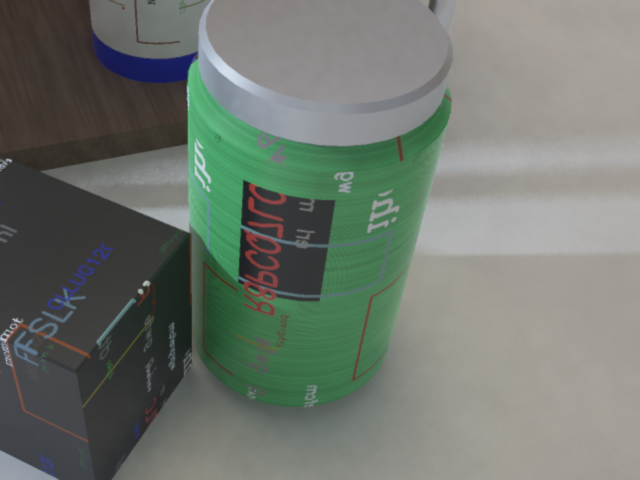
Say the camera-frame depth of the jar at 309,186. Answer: 24.8 cm
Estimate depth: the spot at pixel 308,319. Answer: 29.1 cm
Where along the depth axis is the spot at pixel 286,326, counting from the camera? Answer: 29.4 cm
